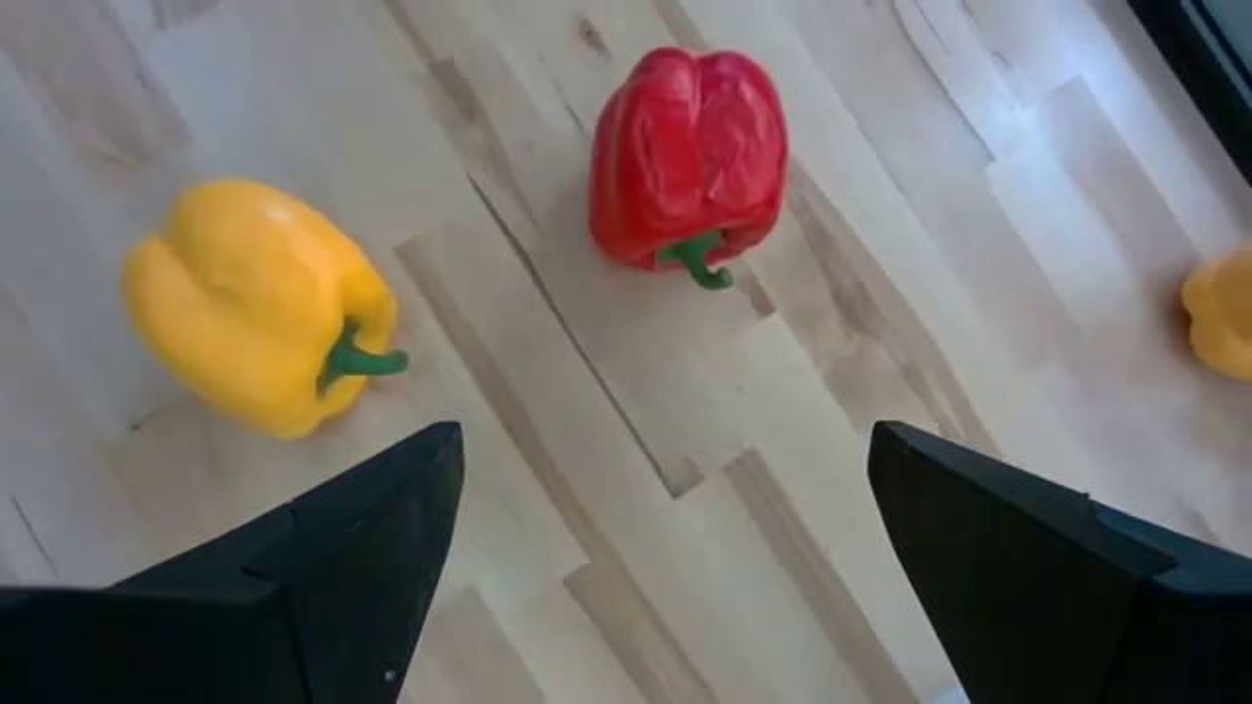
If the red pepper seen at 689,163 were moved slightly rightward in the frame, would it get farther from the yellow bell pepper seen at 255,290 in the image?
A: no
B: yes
B
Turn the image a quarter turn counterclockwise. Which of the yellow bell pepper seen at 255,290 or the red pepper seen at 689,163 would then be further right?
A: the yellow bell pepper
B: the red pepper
A
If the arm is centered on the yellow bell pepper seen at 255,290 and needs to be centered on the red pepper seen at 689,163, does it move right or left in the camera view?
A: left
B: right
B
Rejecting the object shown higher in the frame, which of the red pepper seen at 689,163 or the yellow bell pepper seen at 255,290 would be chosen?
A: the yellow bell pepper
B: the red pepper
A
